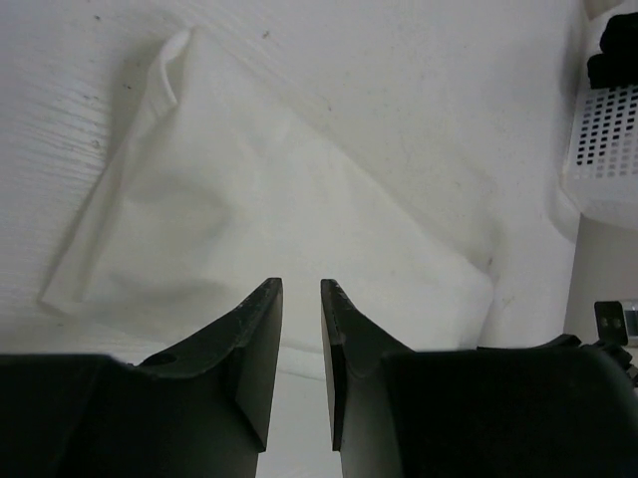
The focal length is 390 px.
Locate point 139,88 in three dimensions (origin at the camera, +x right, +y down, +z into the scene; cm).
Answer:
(-6.9, -6.2, 15.4)

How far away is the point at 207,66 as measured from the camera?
17.3 cm

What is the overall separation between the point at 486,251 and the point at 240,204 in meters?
0.309

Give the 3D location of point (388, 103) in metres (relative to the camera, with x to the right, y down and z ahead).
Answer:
(0.053, -0.097, 0.266)

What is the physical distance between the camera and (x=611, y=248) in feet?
2.269

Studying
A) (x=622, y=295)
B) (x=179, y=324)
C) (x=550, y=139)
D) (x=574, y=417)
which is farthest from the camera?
(x=622, y=295)

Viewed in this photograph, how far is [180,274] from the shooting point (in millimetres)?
173

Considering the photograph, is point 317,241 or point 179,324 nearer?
point 179,324

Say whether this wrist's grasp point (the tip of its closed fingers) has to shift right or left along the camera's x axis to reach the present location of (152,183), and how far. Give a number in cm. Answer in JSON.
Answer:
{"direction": "left", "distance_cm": 6.1}

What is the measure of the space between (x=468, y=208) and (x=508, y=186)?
0.341ft

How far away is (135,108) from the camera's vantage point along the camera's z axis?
153 millimetres

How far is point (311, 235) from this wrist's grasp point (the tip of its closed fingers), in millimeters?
80

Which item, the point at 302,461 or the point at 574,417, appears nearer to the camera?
the point at 574,417

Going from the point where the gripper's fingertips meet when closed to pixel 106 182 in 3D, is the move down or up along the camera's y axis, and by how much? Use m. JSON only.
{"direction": "up", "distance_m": 0.040}

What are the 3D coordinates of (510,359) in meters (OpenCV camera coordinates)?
(0.017, 0.010, 0.033)

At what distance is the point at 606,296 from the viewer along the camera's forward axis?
68.5 cm

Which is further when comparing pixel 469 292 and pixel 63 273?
pixel 469 292

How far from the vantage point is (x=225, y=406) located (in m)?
0.072

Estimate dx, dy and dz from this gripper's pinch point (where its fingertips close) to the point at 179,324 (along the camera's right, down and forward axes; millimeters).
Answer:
(-55, 19, 26)

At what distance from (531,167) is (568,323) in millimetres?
391

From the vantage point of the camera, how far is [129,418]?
0.138 ft

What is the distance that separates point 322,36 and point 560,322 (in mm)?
658

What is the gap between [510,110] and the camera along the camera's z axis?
41.7 centimetres

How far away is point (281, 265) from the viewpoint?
0.700ft

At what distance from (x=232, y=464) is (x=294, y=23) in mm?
205

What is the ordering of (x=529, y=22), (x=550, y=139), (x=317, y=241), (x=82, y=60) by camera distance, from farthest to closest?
(x=550, y=139) → (x=529, y=22) → (x=317, y=241) → (x=82, y=60)

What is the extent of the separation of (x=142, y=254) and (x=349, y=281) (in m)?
0.135
